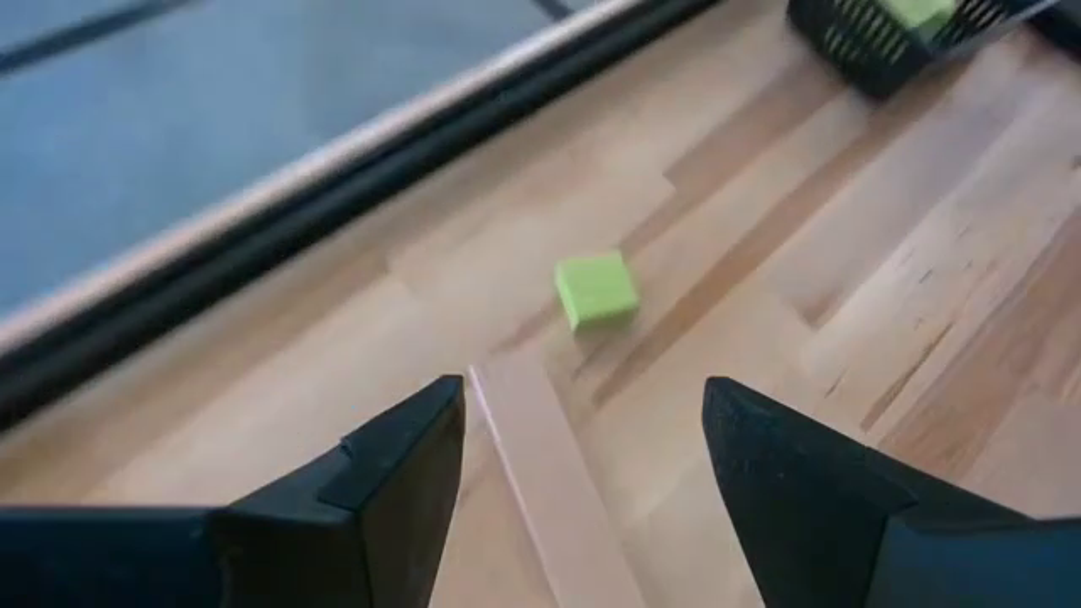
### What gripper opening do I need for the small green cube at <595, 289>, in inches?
1.4 in

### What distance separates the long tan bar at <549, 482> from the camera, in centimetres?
22.1 cm

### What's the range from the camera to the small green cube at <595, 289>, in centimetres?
25.0 cm

